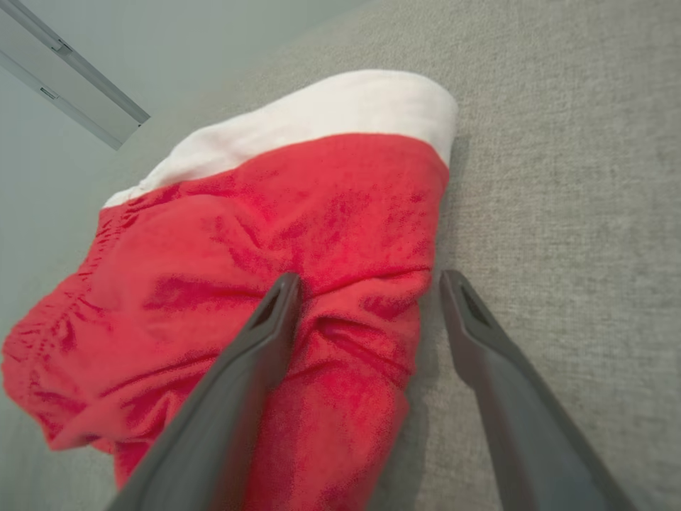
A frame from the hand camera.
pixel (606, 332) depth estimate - 7.8 cm
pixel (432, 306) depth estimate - 11.0 cm
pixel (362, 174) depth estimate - 11.5 cm
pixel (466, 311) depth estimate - 8.6 cm
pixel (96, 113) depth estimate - 86.1 cm
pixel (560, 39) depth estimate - 13.4 cm
